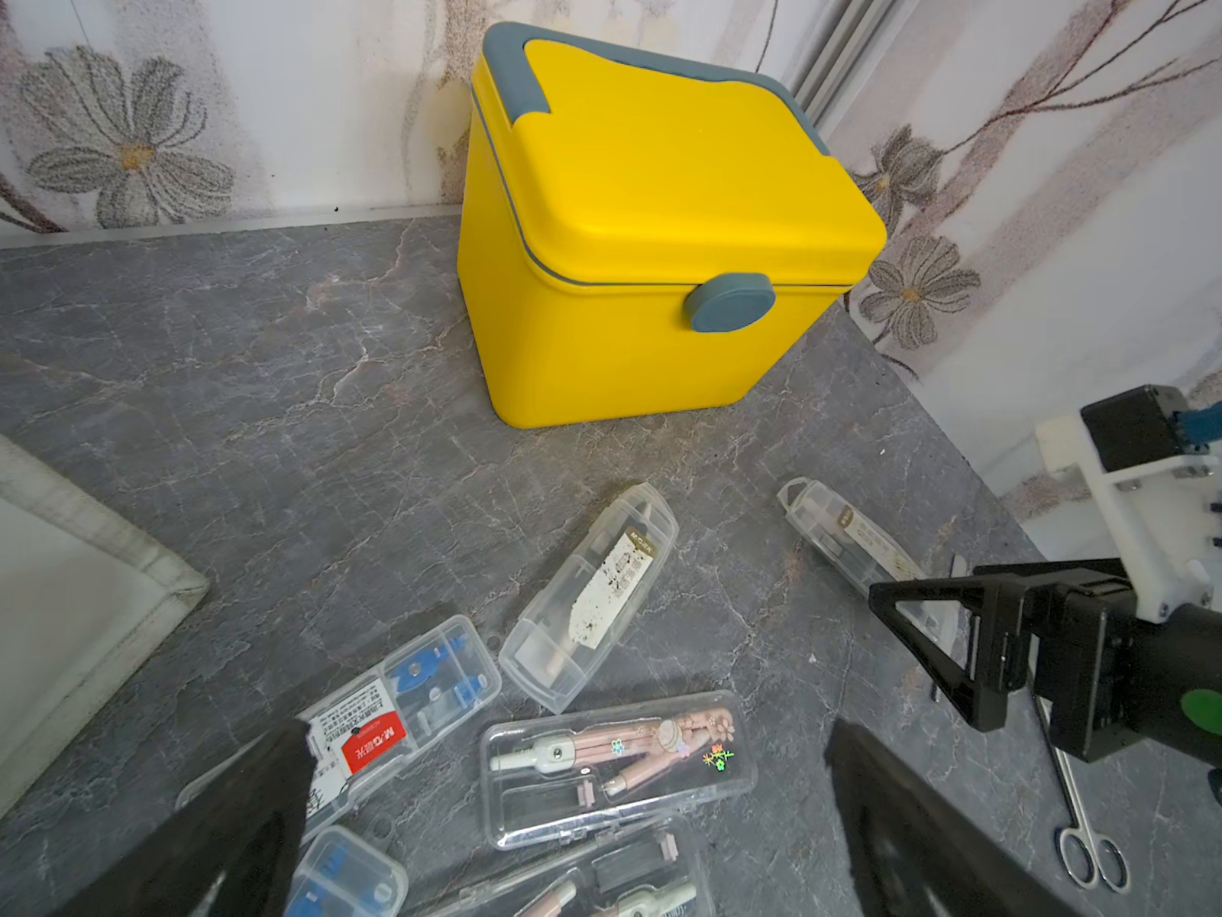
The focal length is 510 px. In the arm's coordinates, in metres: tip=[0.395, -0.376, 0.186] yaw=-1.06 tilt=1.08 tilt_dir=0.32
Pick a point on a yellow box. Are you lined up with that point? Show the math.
Yellow box: pixel (667, 224)
Going straight down, the gripper lands at: (450, 783)
Error right in the image ≈ 0.049 m
Error up in the image ≈ 0.186 m
Image right, in the arm's axes = (cos(yaw), sin(yaw)) = (cos(-1.06), sin(-1.06)) = (0.489, -0.872)
Image up, in the arm's axes = (-sin(yaw), cos(yaw)) = (0.872, 0.489)
Move = error right × image right + error up × image up = 0.049 × (0.489, -0.872) + 0.186 × (0.872, 0.489) = (0.186, 0.048) m
Target = tip + move = (0.395, -0.376) + (0.186, 0.048) = (0.581, -0.328) m
Distance to move = √(0.186² + 0.048²) = 0.192 m
Lined up (within 0.02 m)? 0.192 ≥ 0.02, so no
